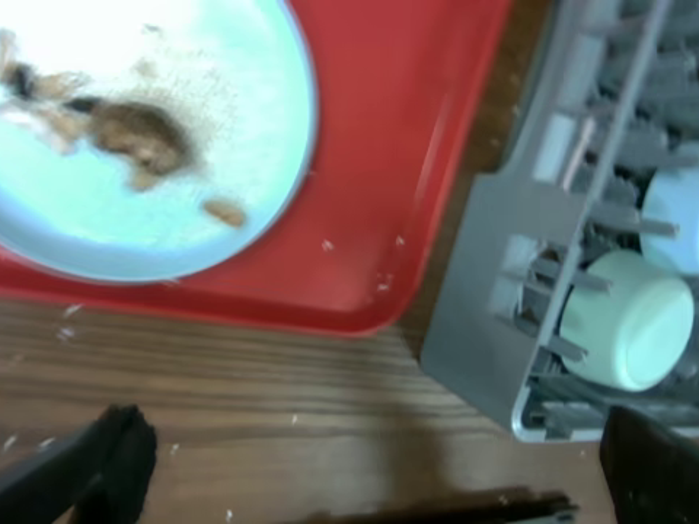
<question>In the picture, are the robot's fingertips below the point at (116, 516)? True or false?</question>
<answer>false</answer>
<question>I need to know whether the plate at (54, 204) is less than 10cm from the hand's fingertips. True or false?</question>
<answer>false</answer>
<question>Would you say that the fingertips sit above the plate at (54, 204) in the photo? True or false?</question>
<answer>false</answer>
